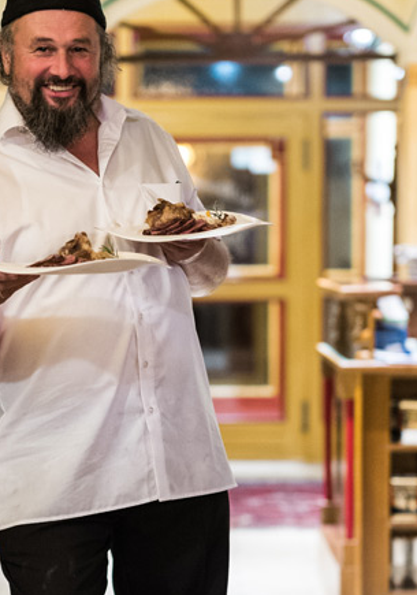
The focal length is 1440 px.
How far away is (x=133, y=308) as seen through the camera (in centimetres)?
269

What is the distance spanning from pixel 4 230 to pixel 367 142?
292 inches

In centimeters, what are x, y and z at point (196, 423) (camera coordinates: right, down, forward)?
(-2, 24, 272)

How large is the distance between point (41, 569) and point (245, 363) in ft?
24.4

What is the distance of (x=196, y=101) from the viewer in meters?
9.92

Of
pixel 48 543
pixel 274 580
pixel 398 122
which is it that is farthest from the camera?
pixel 398 122

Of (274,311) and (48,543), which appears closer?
(48,543)

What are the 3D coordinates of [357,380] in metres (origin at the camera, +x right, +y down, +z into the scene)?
(0.59, 0.33, 5.74)

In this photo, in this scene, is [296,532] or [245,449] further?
[245,449]

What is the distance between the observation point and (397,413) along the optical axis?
584cm

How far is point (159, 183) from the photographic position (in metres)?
2.80

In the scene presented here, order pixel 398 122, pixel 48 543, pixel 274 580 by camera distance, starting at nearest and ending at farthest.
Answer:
pixel 48 543
pixel 274 580
pixel 398 122

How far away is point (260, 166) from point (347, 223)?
0.73 metres

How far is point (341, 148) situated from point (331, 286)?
3.58m

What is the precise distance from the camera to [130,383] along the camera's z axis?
8.78 ft

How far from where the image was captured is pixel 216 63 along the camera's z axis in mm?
9873

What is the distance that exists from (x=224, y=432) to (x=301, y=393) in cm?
61

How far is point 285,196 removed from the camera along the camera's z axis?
9959 mm

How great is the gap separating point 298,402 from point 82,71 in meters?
7.38

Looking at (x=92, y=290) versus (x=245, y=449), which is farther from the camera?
(x=245, y=449)

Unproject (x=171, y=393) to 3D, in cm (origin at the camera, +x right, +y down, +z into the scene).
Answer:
(-7, 18, 270)

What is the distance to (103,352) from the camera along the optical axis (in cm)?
267

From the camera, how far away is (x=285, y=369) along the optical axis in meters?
9.95
